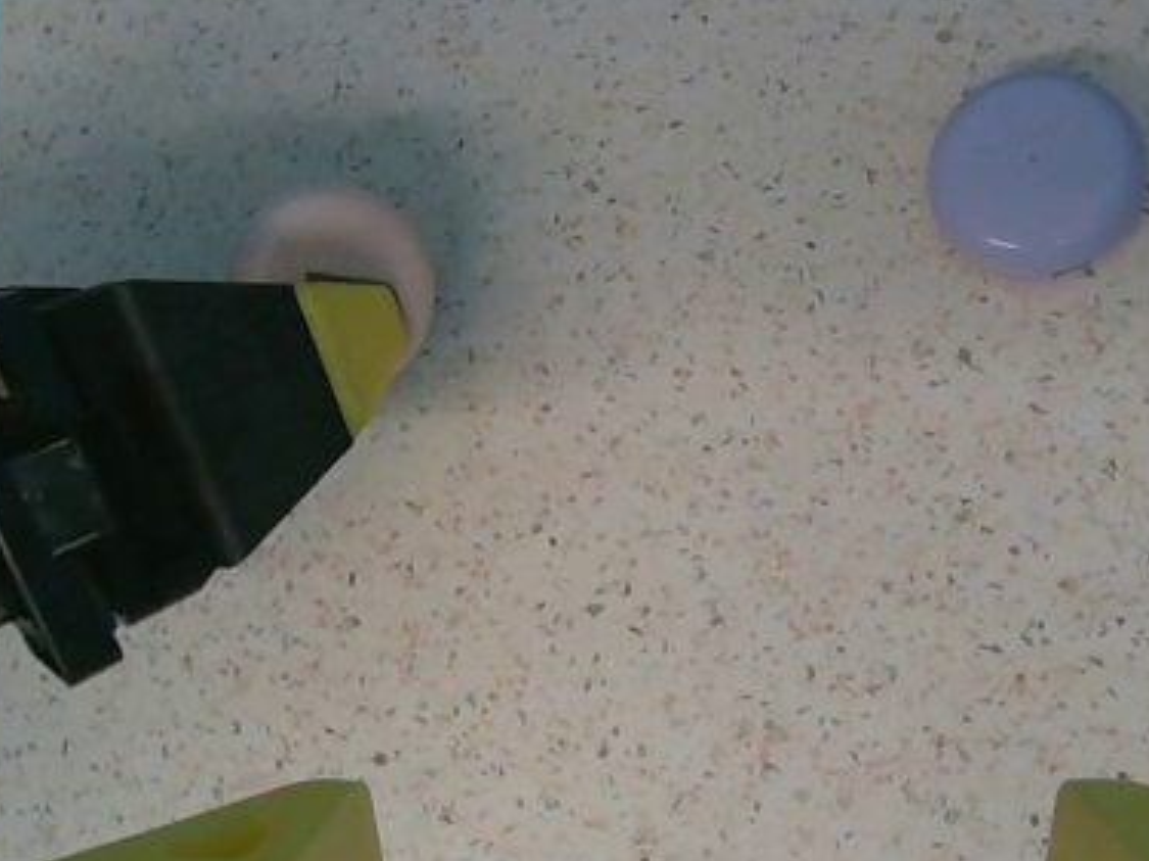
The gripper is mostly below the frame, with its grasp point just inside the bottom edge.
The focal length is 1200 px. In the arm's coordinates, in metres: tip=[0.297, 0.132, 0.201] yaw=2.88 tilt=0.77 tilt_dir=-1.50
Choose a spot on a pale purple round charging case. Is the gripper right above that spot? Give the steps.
Pale purple round charging case: pixel (1037, 173)
Spot straight below the gripper: (963, 753)
Error right in the picture ≈ 0.026 m
Error up in the picture ≈ 0.127 m
Picture right, in the arm's axes = (cos(yaw), sin(yaw)) = (cos(2.88), sin(2.88)) = (-0.966, 0.259)
Picture up, in the arm's axes = (-sin(yaw), cos(yaw)) = (-0.259, -0.966)
Move = error right * picture right + error up * picture up = 0.026 * (-0.966, 0.259) + 0.127 * (-0.259, -0.966) = (-0.058, -0.116) m
New position = tip + move = (0.297, 0.132) + (-0.058, -0.116) = (0.239, 0.016) m
Distance to move = sqrt((-0.058)^2 + (-0.116)^2) = 0.130 m
Lined up (within 0.02 m)? 0.130 >= 0.02, so no
